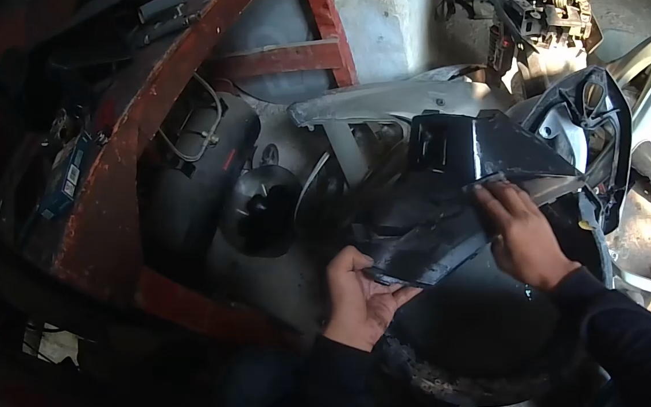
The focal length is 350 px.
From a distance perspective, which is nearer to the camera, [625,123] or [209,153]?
[625,123]

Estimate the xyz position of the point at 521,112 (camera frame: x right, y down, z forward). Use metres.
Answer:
(0.443, -0.215, 0.704)

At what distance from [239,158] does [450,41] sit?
87.0 cm

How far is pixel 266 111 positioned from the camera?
1230 millimetres

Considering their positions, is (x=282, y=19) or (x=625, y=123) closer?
(x=625, y=123)

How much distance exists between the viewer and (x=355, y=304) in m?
0.343

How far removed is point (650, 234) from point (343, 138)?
2.809ft

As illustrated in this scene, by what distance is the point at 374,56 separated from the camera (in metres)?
0.951

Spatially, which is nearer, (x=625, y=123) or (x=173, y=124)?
(x=625, y=123)

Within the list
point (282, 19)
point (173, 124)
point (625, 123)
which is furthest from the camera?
point (282, 19)

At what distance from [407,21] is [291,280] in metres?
0.742

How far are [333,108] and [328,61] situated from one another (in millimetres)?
221

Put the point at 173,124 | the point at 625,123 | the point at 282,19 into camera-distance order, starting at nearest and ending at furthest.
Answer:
the point at 625,123 < the point at 173,124 < the point at 282,19

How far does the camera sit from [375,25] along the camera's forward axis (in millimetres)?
856

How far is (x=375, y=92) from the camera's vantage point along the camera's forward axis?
803mm

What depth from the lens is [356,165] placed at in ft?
2.488

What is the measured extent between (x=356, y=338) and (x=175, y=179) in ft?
2.213

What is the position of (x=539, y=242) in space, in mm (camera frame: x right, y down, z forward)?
(244, 47, 352)

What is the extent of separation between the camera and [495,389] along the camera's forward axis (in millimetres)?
487

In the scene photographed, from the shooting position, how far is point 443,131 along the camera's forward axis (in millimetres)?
489

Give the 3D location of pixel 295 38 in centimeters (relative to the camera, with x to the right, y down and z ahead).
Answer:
(-11.2, -48.2, 96.8)

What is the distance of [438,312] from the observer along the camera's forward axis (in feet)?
2.340

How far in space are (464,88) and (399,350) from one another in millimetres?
658
